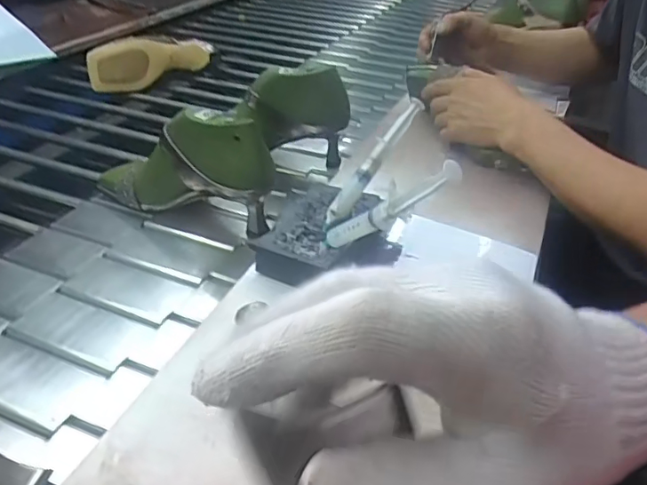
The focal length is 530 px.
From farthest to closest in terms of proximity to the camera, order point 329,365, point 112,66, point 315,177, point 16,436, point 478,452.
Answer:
point 112,66 → point 315,177 → point 16,436 → point 478,452 → point 329,365

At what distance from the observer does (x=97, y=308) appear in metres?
0.538

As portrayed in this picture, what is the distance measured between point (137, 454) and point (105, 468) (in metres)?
0.019

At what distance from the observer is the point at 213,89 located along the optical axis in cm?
104.6

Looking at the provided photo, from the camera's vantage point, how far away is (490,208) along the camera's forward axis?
1.965ft

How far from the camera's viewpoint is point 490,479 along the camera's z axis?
16.9cm

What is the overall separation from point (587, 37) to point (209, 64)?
27.17 inches

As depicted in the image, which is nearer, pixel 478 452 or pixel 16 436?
pixel 478 452

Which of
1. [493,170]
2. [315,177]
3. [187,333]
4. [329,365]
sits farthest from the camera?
[315,177]

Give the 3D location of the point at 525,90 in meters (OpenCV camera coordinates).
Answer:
(0.353, -0.266, 0.905)

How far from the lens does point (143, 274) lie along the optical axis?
58.4 cm

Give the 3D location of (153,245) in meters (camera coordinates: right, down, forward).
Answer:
(-0.194, 0.003, 0.627)

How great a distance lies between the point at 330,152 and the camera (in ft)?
2.556

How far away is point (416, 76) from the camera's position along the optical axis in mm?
752

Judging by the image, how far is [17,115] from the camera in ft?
3.035

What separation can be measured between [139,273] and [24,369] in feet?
0.469

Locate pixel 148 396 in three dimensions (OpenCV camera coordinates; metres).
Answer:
(-0.126, 0.112, 0.399)

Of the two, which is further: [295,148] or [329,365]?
[295,148]

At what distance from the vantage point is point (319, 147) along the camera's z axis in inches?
31.72

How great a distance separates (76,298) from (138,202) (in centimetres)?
15.7

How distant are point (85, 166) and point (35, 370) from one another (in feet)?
1.252

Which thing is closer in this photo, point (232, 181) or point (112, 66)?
point (232, 181)

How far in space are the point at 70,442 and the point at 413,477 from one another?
34.8cm
